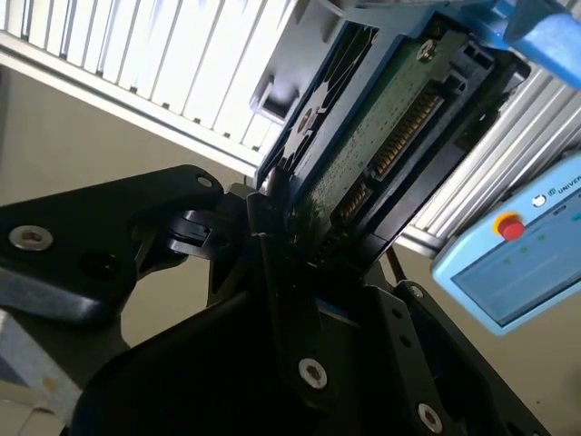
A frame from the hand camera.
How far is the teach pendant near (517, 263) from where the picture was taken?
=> approx. 0.526 metres
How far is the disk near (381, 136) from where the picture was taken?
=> approx. 0.094 metres
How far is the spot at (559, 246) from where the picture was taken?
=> approx. 0.514 metres
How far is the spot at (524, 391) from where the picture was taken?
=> approx. 2.103 metres
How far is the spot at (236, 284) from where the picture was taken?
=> approx. 0.093 metres
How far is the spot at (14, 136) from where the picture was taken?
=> approx. 1.277 metres
